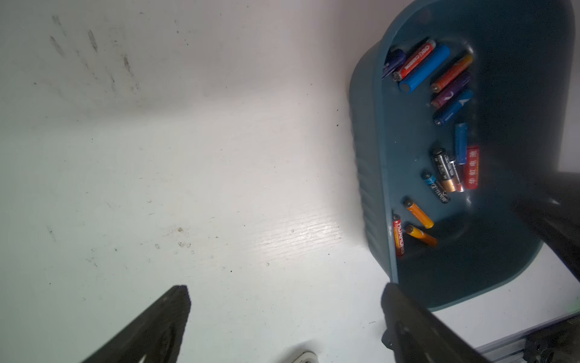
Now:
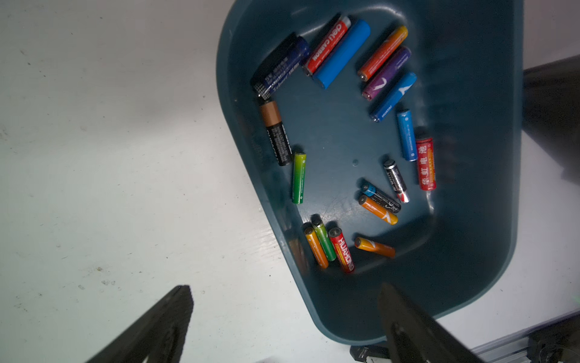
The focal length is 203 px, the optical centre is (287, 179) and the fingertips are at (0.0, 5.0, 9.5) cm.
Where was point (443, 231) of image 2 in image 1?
[477, 227]
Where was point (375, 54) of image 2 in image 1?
[448, 72]
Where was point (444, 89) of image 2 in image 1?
[494, 107]
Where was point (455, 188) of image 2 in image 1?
[493, 190]
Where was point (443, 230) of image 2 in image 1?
[477, 226]
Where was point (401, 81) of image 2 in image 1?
[462, 95]
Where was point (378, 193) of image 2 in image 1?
[435, 183]
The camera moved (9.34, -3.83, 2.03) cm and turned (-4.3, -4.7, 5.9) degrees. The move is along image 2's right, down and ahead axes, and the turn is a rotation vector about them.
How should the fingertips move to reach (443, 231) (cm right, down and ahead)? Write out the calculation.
Same point in image 1: (477, 227)
Lens distortion: small
With the camera's turn undone = (477, 227) rotated by (4.3, 4.7, -5.9) degrees = (512, 193)
Disparity in x = 512 - 443 = 69 px
Pixels from centre = 512 - 287 = 225 px
Depth = (focal length * move right - pixels from centre * move ahead) / disparity = (203 * 9.34 - 225 * 2.03) / 69 = (1896.02 - 456.75) / 69 = 1439.27 / 69 = 20.9 cm
Right of the camera ≈ 16.1 cm
Down from the camera ≈ 5.0 cm
Offset = (right, down, depth) - fingertips = (16.1, 5.0, 20.9) - (0.0, 5.0, 9.5) = (16.1, 0.0, 11.4) cm
Is that point where the fingertips would close? no
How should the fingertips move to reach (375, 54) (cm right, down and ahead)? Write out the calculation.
Same point in image 1: (448, 72)
Lens distortion: small
With the camera's turn undone = (448, 72) rotated by (4.3, 4.7, -5.9) degrees = (472, 24)
Disparity in x = 472 - 375 = 97 px
Pixels from centre = 472 - 287 = 185 px
Depth = (focal length * move right - pixels from centre * move ahead) / disparity = (203 * 9.34 - 185 * 2.03) / 97 = (1896.02 - 375.55) / 97 = 1520.47 / 97 = 15.7 cm
Right of the camera ≈ 6.8 cm
Down from the camera ≈ -9.0 cm
Offset = (right, down, depth) - fingertips = (6.8, -9.0, 15.7) - (0.0, 5.0, 9.5) = (6.8, -14.0, 6.2) cm
Is that point where the fingertips would close? no
